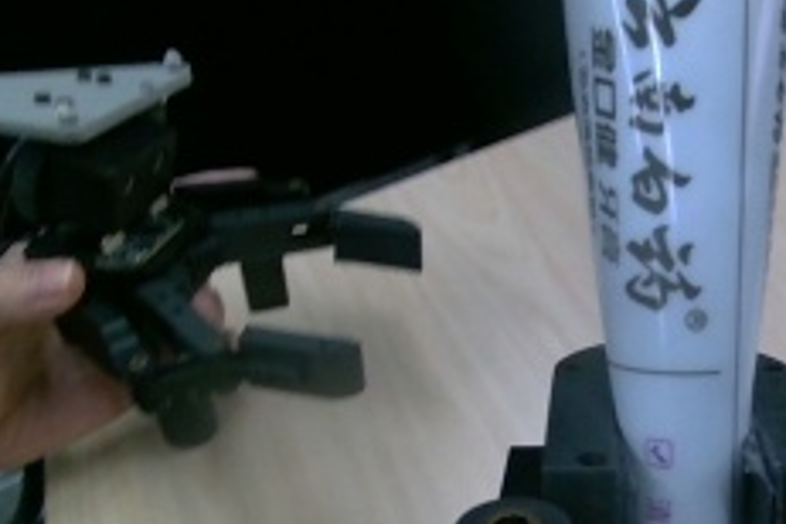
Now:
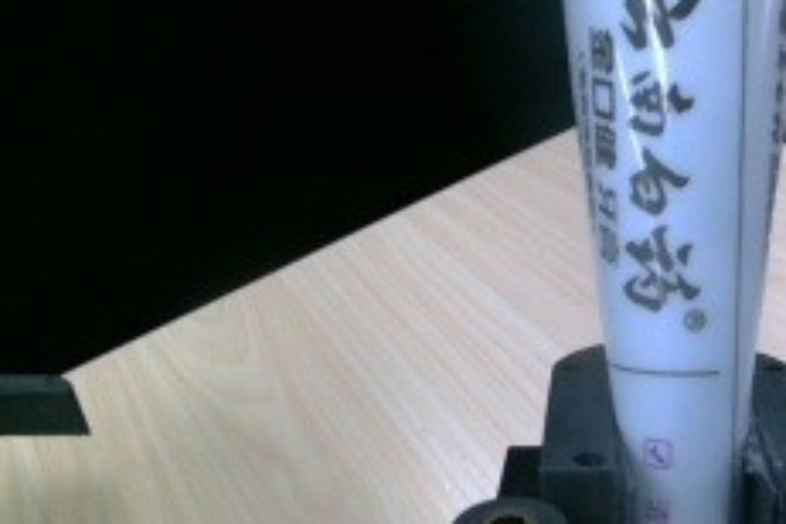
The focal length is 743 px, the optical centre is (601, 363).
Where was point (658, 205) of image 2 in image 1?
moved
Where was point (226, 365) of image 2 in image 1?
[480, 224]
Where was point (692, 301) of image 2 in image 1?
moved
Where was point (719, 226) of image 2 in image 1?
moved
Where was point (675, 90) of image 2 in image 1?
moved
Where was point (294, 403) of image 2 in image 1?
[551, 268]
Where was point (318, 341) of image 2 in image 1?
[565, 213]
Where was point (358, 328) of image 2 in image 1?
hidden
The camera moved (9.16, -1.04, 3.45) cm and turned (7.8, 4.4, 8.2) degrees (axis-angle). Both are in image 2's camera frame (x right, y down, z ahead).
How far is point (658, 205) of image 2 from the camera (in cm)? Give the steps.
In image 1: it moved, so can't triangulate
Depth ≈ 6.8 cm
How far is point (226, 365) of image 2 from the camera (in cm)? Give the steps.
In image 1: (480, 224)
Lens distortion: small
With the camera's turn undone = (480, 224) rotated by (-7.8, -4.4, -8.2) degrees = (411, 348)
Parallax in x = 411 - 226 = 185 px
Pixels from centre = 411 - 601 = -190 px
Depth = (focal length * move right - pixels from centre * move ahead) / parallax = (743 * 9.16 - (-190) * 3.45) / 185 = (6805.88 - (-655.5)) / 185 = 7461.38 / 185 = 40.3 cm
